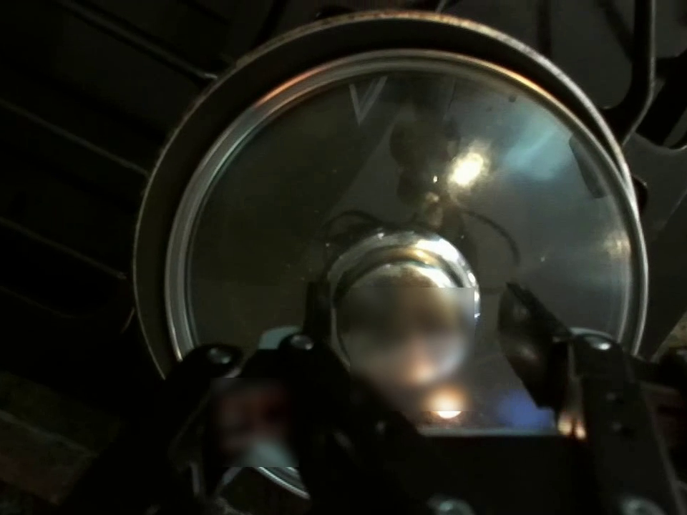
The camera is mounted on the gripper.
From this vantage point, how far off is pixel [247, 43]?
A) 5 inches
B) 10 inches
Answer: B
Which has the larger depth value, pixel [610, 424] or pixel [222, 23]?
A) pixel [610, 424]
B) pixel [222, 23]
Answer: B
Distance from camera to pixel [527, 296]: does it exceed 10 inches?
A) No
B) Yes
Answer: A
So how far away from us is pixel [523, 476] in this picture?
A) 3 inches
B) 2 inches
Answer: A
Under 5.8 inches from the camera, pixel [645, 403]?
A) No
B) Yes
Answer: B
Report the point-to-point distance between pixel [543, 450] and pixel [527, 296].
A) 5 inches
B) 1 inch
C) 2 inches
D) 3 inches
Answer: D
